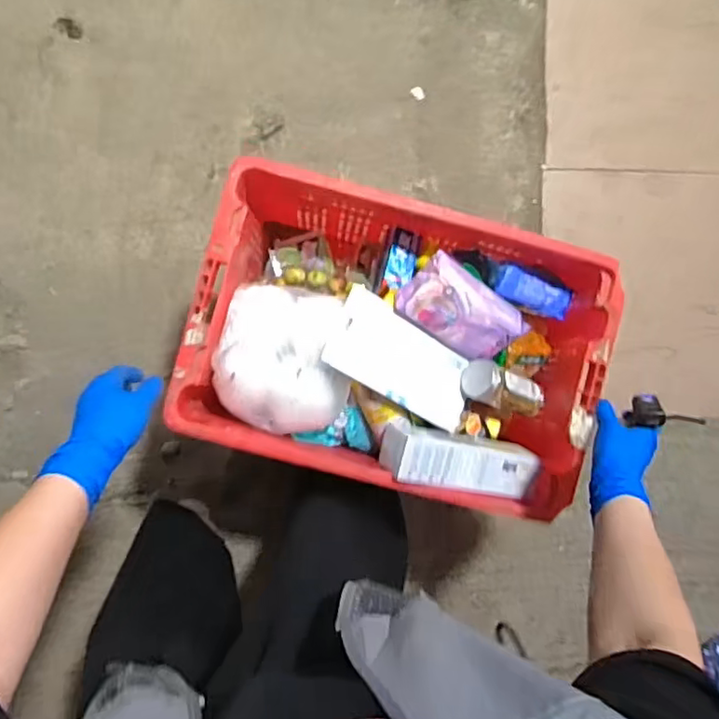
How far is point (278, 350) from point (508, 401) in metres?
0.38

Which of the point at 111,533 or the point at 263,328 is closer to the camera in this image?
the point at 263,328

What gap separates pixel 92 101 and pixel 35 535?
1.33m

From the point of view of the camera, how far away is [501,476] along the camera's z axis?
3.140 feet

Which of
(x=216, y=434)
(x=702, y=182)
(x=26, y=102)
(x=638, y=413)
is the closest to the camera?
(x=638, y=413)

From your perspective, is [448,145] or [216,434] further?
[448,145]

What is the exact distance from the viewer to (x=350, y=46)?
156.8 cm

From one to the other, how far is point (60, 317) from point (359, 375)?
3.118 feet

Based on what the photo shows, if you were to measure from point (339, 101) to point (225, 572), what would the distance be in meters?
1.14

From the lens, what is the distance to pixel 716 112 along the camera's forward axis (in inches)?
65.09

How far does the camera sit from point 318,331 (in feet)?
3.03

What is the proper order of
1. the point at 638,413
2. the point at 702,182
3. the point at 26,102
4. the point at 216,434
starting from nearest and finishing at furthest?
1. the point at 638,413
2. the point at 216,434
3. the point at 26,102
4. the point at 702,182

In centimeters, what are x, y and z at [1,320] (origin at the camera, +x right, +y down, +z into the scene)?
(-86.8, -9.4, 153.3)

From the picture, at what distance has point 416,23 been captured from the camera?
157.3 cm

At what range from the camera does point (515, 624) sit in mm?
1556

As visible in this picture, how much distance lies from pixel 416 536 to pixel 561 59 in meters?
1.27

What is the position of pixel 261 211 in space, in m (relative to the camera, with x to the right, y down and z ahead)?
(-0.173, -0.260, 1.113)

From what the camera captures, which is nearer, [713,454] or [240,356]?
[240,356]

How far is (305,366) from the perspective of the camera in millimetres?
933

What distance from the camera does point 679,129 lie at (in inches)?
65.81

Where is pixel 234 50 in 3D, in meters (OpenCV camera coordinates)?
(-0.308, -0.760, 1.557)

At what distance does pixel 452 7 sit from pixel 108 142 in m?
0.91

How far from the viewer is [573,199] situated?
67.21 inches
